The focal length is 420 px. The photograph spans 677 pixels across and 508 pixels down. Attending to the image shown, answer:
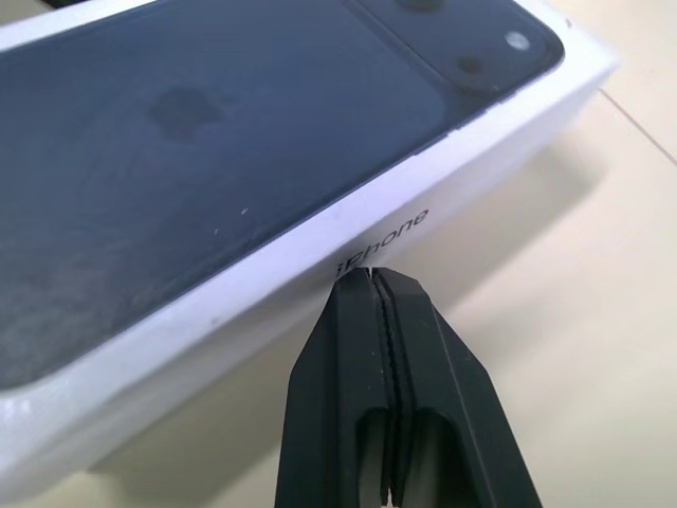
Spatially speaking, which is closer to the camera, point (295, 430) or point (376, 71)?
point (295, 430)

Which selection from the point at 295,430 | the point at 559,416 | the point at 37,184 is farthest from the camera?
the point at 559,416

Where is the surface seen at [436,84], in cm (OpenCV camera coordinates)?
(2.6, -4.2, 10.3)

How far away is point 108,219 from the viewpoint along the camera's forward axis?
8.1 centimetres

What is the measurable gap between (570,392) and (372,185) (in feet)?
0.300

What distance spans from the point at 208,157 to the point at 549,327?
0.113m

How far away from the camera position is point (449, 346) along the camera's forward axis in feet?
0.228

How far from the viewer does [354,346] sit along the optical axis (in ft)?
0.217

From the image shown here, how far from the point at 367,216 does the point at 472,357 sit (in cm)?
3.2

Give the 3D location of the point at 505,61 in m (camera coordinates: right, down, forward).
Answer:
(0.045, -0.050, 0.107)

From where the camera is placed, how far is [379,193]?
0.085 metres

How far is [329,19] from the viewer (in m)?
0.107

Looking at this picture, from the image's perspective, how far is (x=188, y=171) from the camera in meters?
0.087

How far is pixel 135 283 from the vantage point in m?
0.077

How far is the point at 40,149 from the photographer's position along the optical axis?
3.38 inches

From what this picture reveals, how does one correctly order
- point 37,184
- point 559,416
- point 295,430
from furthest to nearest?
point 559,416, point 37,184, point 295,430

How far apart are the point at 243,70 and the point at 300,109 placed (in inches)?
0.69

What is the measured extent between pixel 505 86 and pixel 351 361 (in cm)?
7.9

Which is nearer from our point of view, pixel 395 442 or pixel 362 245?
pixel 395 442

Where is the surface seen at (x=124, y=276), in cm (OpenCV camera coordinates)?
(-3.9, 0.4, 7.7)

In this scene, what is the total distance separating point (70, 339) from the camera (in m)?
0.071

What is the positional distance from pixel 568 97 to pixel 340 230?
0.251 feet
